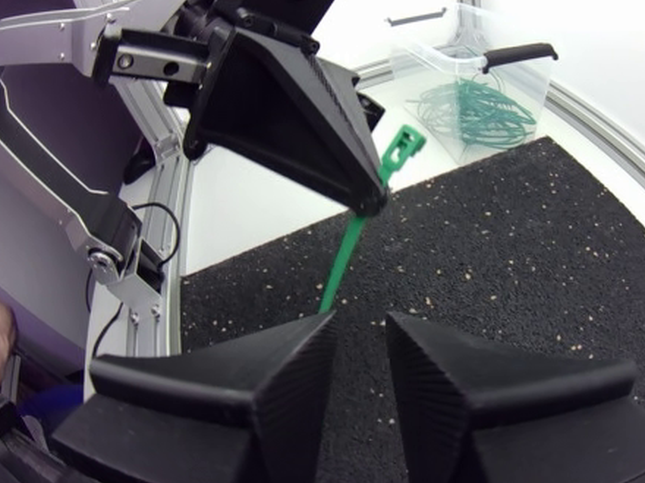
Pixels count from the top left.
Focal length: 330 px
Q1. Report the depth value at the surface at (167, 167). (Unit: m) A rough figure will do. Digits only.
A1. 0.62

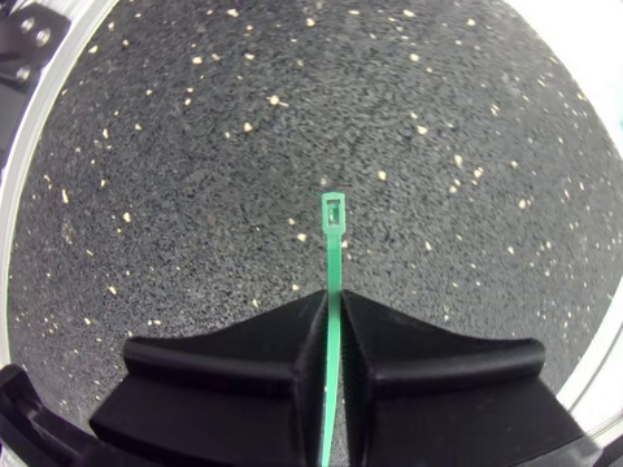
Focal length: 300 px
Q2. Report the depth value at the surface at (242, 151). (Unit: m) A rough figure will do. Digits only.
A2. 0.16

